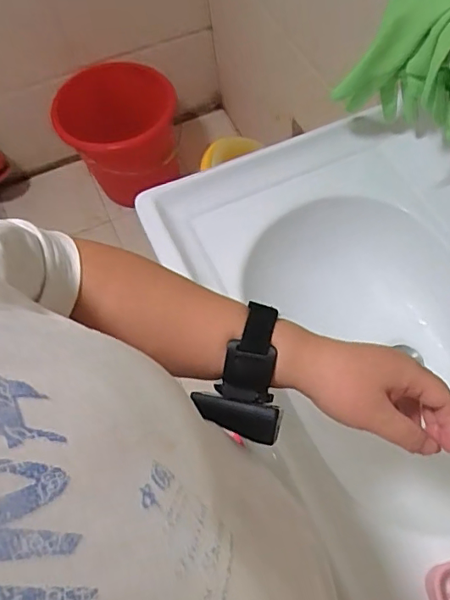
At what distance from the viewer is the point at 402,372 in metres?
0.352

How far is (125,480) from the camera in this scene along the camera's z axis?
0.687 feet

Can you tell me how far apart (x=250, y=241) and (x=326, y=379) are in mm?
413

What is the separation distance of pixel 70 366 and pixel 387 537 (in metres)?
0.417

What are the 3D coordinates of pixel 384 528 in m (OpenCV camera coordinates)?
(0.166, 0.238, 0.509)

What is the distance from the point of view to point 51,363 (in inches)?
9.02

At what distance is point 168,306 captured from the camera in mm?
358

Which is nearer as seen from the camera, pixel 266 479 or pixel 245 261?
pixel 266 479

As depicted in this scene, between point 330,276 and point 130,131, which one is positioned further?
point 130,131

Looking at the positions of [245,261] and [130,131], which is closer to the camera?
[245,261]

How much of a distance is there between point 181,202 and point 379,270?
0.302m

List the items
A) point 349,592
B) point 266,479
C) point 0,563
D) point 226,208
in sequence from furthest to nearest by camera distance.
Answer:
point 226,208, point 349,592, point 266,479, point 0,563

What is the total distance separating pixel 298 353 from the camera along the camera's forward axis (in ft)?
1.168

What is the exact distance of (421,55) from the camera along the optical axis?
0.586m

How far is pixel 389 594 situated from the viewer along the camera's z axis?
48.6 centimetres

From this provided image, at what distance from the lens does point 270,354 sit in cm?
35.7

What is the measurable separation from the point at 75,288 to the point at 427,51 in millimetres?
481

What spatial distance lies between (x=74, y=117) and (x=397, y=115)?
0.972 meters

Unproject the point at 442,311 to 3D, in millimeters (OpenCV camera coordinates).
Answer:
(323, 17, 738)

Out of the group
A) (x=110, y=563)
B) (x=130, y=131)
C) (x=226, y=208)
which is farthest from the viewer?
(x=130, y=131)

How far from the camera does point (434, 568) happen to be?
0.484m

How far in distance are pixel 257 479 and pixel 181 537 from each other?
0.097m

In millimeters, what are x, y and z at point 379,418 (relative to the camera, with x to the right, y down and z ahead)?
(106, 81, 342)
